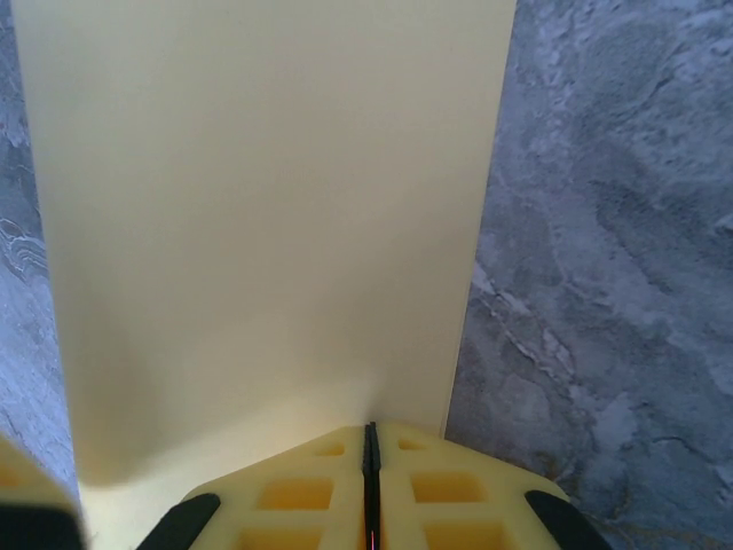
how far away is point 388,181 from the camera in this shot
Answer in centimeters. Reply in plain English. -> About 7.9 centimetres from the camera.
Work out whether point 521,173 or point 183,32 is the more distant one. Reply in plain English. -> Point 183,32 lies farther out.
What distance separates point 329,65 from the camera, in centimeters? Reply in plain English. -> Close to 7.9 centimetres.
